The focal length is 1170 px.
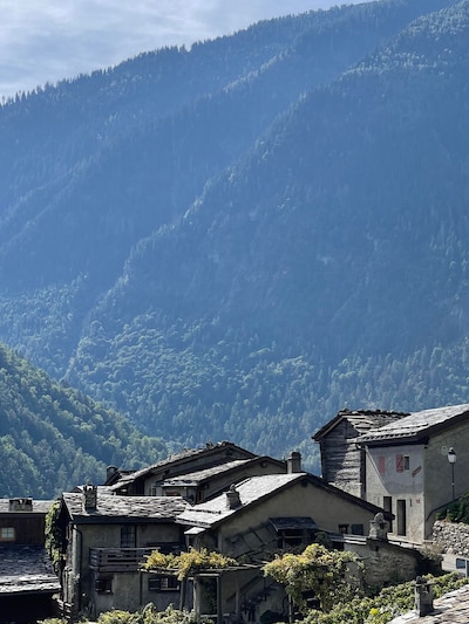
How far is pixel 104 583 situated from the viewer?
187 feet

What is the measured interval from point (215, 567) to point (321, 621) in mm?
8683

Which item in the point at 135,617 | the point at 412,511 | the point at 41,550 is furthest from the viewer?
the point at 41,550

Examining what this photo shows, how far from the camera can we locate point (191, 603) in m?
51.3

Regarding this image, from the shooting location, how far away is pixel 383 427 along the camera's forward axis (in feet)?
212

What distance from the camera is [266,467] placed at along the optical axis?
67.1m

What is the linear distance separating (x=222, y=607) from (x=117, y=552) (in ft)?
30.7

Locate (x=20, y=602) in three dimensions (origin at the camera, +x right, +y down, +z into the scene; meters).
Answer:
(-11.41, 15.51, 62.17)

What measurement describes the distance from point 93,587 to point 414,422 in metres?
18.8

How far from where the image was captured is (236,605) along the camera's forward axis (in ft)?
164

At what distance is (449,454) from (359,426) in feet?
45.9

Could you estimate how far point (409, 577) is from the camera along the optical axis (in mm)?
47697

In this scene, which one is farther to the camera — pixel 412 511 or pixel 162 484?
pixel 162 484

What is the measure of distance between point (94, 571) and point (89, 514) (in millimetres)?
2962

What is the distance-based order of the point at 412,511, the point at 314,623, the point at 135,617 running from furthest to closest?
the point at 412,511, the point at 135,617, the point at 314,623

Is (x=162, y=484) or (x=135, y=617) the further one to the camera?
(x=162, y=484)

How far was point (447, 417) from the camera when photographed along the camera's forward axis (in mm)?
58865

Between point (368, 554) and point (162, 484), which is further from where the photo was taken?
point (162, 484)

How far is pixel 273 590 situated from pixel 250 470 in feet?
57.1

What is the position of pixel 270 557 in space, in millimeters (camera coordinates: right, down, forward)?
(1583, 10899, 51715)

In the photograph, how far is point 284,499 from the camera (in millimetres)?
53658

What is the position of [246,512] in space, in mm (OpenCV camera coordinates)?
(556, 9052, 52763)

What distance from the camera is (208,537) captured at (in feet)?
174
